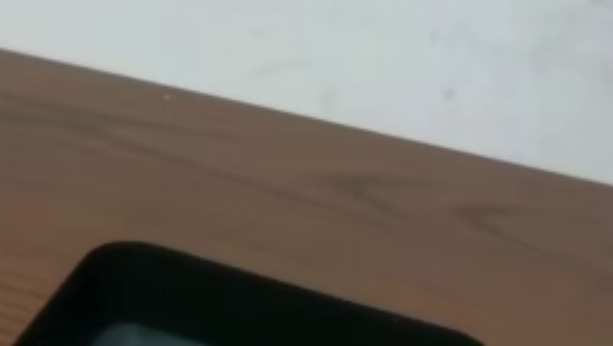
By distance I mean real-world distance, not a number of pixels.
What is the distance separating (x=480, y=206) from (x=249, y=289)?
24.4 centimetres

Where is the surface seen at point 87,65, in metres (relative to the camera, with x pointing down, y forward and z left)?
(-0.089, 0.627, 0.182)

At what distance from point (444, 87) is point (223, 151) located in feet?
0.570

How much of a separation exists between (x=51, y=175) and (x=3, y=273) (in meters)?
0.108

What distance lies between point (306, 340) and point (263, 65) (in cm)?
30.0

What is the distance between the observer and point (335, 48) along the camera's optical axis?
0.593m

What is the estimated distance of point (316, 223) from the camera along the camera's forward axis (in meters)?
0.483

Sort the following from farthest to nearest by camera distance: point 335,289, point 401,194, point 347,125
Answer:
point 347,125, point 401,194, point 335,289

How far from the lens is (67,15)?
1.997ft

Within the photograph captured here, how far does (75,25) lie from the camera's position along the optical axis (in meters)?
0.612

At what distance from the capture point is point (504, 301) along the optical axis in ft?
1.474

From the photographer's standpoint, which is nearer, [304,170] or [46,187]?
[46,187]

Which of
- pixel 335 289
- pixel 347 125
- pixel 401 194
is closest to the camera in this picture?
pixel 335 289

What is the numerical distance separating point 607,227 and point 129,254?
0.349m

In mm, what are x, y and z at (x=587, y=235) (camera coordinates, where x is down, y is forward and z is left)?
(42, 537, -183)

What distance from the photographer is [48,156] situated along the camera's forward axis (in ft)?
1.626

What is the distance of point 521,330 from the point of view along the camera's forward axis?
0.429 m

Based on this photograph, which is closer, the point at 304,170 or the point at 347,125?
the point at 304,170

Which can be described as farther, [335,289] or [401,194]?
[401,194]

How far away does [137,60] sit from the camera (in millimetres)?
618

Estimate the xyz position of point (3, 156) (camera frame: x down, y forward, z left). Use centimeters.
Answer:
(-1.1, 48.4, 19.7)

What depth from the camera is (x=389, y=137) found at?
0.618 metres
